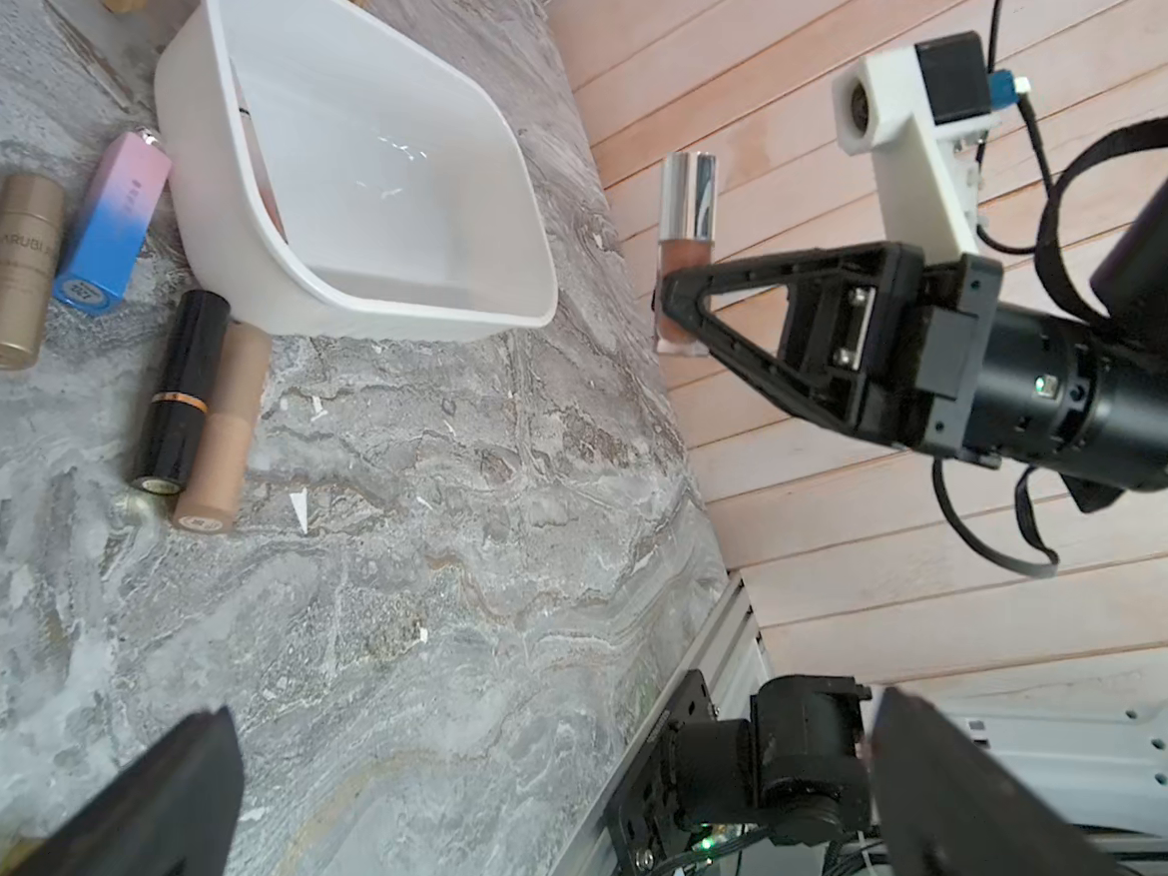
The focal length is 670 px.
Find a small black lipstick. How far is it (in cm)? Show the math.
Pixel: (175, 417)
Edge pixels: (155, 494), (208, 292)
Size in the image = √((208 − 155)² + (494 − 292)²) = 209 px
Physical size ≈ 7.8 cm
Distance from the camera = focal length × physical size ÷ size in the image = 670 × 7.8 ÷ 209 = 25.0 cm
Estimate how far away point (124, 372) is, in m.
0.26
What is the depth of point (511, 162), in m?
0.46
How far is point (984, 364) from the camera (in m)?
0.24
